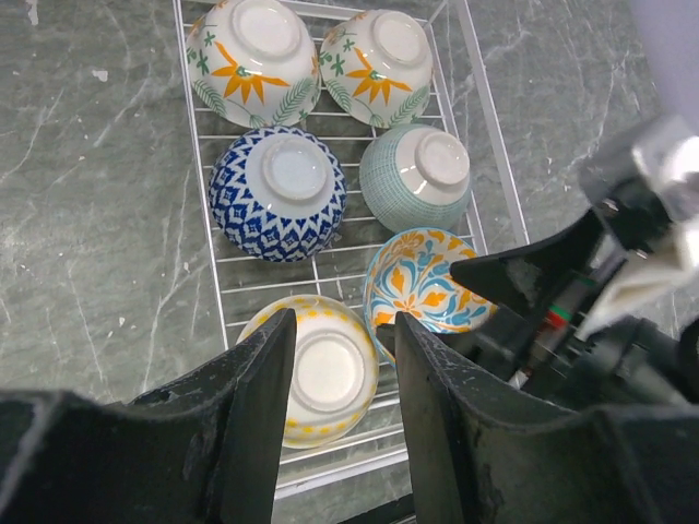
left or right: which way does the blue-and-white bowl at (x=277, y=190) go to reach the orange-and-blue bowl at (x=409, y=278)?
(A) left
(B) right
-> (B) right
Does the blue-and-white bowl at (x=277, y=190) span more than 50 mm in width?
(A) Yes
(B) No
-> (A) Yes
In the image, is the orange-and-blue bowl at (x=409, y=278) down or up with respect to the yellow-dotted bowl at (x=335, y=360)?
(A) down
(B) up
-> (B) up
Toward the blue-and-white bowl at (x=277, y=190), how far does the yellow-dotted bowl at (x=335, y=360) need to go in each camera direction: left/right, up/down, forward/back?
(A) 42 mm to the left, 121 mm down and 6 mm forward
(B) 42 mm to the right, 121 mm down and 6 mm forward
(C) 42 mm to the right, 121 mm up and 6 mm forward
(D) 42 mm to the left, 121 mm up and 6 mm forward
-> (D) 42 mm to the left, 121 mm up and 6 mm forward
